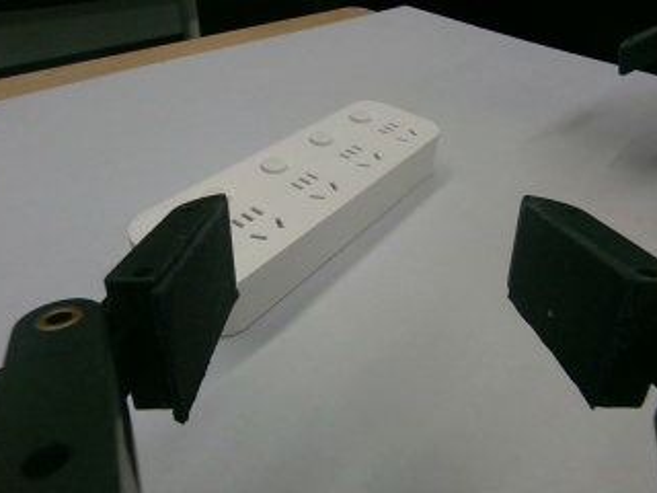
1. What's the straight distance from the strip at (304, 190) over to the point at (426, 155)? Tell me briefly. It may not be in the frame, in which case answer "n/a".
Straight-line distance, the strip at (304, 190) to the point at (426, 155): 9.9 centimeters.
